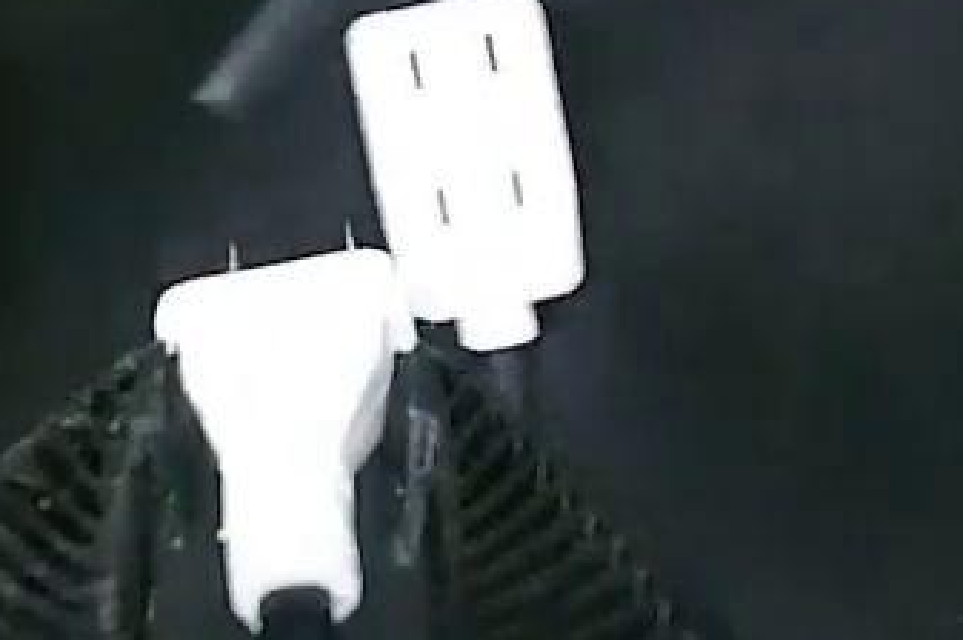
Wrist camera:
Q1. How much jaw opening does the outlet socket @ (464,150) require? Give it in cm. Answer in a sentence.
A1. To grasp the outlet socket @ (464,150), the gripper must open about 3.2 centimetres.

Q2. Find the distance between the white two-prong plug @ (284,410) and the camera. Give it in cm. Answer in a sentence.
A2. In this image, the depth of the white two-prong plug @ (284,410) is roughly 12.5 centimetres.

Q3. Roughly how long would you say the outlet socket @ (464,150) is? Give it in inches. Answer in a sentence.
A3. Taking its longest dimension, the outlet socket @ (464,150) measures about 2.2 inches.

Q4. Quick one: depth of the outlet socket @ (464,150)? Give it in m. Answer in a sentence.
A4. The z-distance from the camera to the outlet socket @ (464,150) is 0.204 metres.

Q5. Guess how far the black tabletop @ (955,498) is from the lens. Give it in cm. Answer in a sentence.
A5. The depth of the black tabletop @ (955,498) is 23.4 centimetres.

